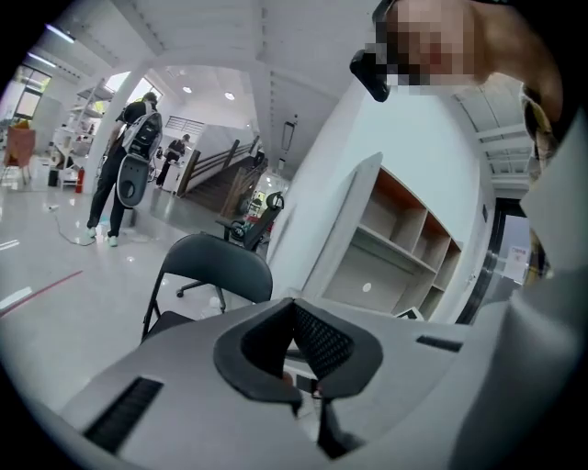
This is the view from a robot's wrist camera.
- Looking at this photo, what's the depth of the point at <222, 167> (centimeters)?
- I'd say 423.7 cm.
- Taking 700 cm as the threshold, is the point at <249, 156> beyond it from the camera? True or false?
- False.
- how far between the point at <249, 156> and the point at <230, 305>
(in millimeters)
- Straight line: 5126 mm.
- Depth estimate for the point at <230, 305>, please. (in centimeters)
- It's roughly 118.2 cm from the lens.
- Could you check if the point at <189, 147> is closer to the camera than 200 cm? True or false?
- False.
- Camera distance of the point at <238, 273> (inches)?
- I'd say 20.2 in.
